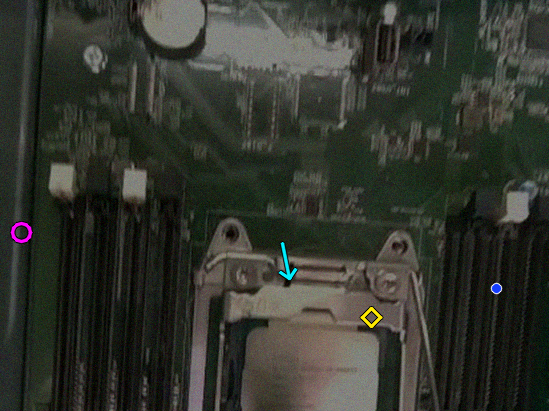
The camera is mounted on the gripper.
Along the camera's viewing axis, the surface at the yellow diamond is 169 mm out.
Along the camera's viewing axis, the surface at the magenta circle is 158 mm out.
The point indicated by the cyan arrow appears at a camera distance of 167 mm.
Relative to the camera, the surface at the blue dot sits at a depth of 179 mm.
